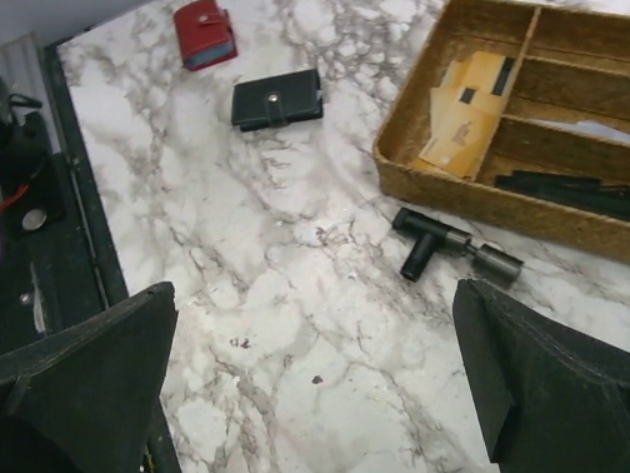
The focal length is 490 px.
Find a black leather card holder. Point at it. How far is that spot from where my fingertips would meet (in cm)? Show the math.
Where the fingertips would meet: at (317, 294), depth ≈ 14.9 cm
Black leather card holder: at (280, 100), depth ≈ 58.0 cm
Ahead = object depth − fingertip depth = 58.0 − 14.9 = 43.1 cm
Right of the fingertips ≈ -6.0 cm
Down from the fingertips ≈ -17.3 cm
Total distance = √(ahead² + right² + down²) = √(43.1² + (-6.0)² + (-17.3)²) = 46.8 cm
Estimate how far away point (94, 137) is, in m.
0.64
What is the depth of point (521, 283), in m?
0.45
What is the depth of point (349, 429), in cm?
41.7
